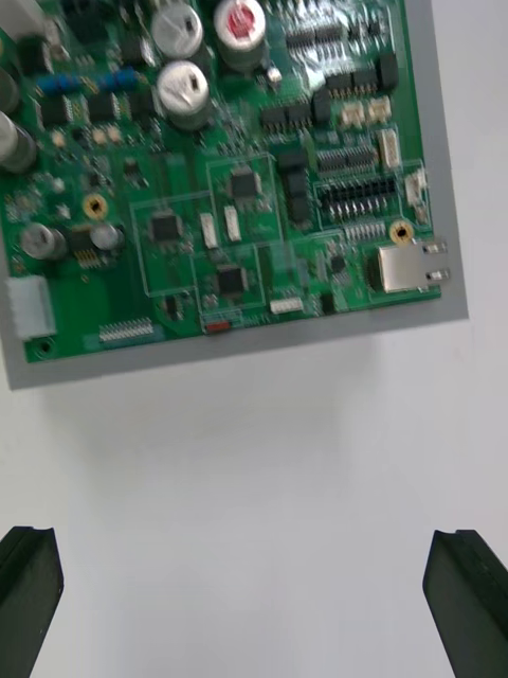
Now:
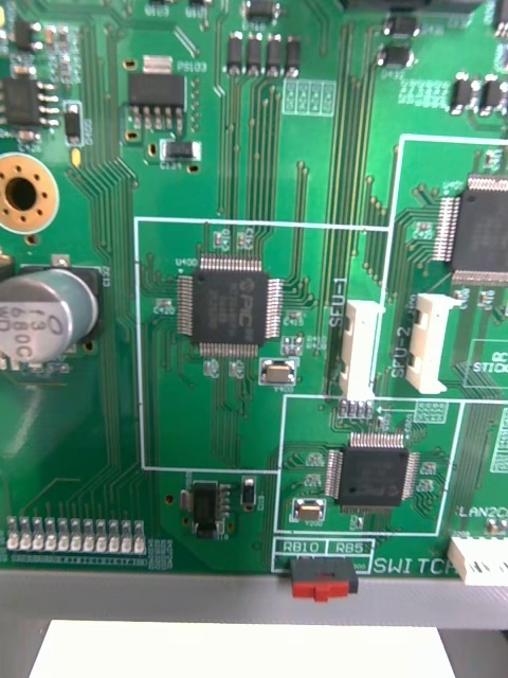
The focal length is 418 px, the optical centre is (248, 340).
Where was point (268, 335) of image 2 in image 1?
[180, 234]
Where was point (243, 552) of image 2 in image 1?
[190, 325]
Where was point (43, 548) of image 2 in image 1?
[114, 337]
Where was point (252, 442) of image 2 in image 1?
[183, 276]
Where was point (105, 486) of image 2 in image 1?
[134, 305]
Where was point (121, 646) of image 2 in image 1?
[181, 578]
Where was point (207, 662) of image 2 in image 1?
[250, 583]
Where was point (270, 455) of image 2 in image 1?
[190, 280]
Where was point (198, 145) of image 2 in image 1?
[146, 180]
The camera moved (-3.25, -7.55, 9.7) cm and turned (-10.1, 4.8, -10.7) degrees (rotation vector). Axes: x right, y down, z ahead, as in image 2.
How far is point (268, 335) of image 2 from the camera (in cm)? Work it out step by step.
Same point in image 1: (180, 234)
Lens distortion: small
With the camera's turn undone = (180, 234) rotated by (10.1, -4.8, 10.7) degrees = (168, 133)
Shift in y = 133 - 335 = -202 px
Pixels from centre = 133 - 340 = -207 px
Depth = (focal length * move down - pixels from centre * move ahead) / shift = (418 * (-7.55) - (-207) * 9.7) / (-202) = (-3155.9 - (-2007.9)) / (-202) = -1148 / (-202) = 5.7 cm
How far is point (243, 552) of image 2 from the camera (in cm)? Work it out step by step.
Same point in image 1: (190, 325)
Lens distortion: small
With the camera's turn undone = (190, 325) rotated by (10.1, -4.8, 10.7) degrees = (163, 235)
Shift in y = 235 - 552 = -317 px
Pixels from centre = 235 - 340 = -105 px
Depth = (focal length * move down - pixels from centre * move ahead) / shift = (418 * (-7.55) - (-105) * 9.7) / (-317) = (-3155.9 - (-1018.5)) / (-317) = -2137.4 / (-317) = 6.7 cm
